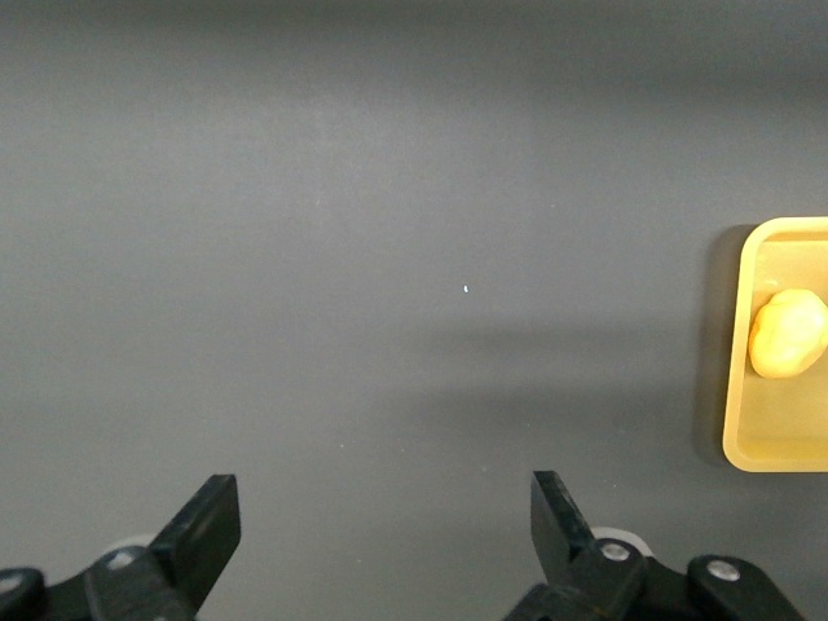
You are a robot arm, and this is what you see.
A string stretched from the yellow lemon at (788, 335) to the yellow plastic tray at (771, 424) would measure 120mm.
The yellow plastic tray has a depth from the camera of 537mm.
